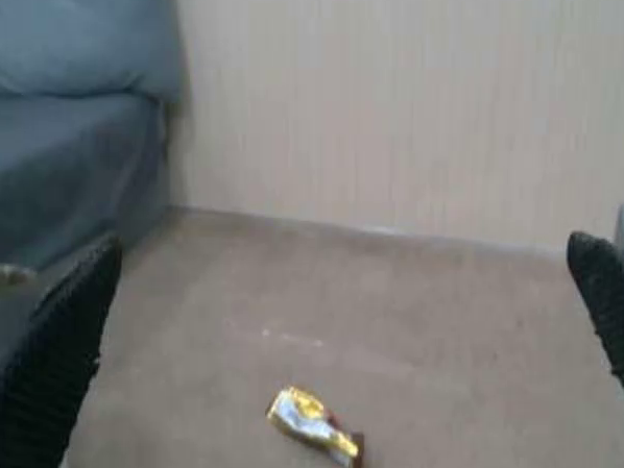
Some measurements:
- Tell me which of the yellow wrapper at (315, 430) and the point at (13, 55) sits nearer to the lens. Tell me briefly.
- That would be the yellow wrapper at (315, 430).
- Quick one: depth of the point at (540, 78)? Tell me briefly.
- Roughly 3.9 feet from the viewpoint.
- How far does the camera sit from the point at (335, 259)? Tell me briefly.
- I'd estimate 4.3 feet.
- Tell me the distance between the camera and the point at (439, 235). Tell me briefly.
- About 4.5 feet.
- Distance of the point at (349, 24) from the lens? Tell me briefly.
- About 4.2 feet from the camera.
- What depth would a depth sensor at the camera report for the point at (127, 1)? Tell me briefly.
- 4.2 feet, roughly.
- What is the depth value of the point at (164, 388)? Tell me briefly.
- Close to 3.0 feet.
- Report the point-to-point distance between the yellow wrapper at (315, 430) and the point at (540, 78). Tell me briefly.
- About 2.7 feet, straight-line.
